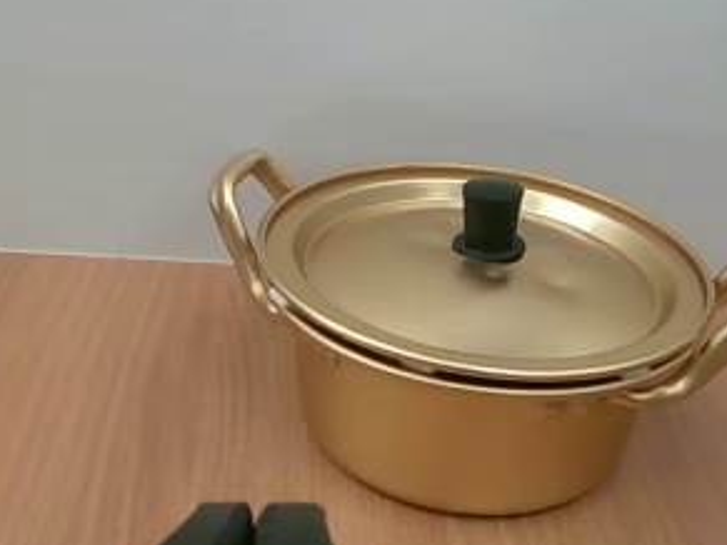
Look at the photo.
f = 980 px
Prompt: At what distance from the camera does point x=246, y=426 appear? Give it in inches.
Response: 15.0

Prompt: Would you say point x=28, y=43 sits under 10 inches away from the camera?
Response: No.

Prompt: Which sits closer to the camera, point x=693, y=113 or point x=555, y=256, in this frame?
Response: point x=555, y=256

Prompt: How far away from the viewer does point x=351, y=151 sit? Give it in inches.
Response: 18.9

